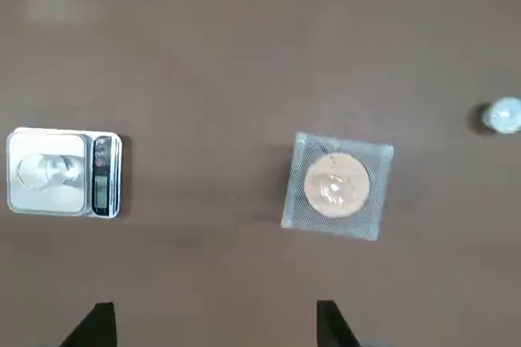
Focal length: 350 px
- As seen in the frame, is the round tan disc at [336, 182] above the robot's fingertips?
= yes
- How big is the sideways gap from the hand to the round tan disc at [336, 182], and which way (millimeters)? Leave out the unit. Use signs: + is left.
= -134
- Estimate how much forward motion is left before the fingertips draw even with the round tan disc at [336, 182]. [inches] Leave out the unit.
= 11.5
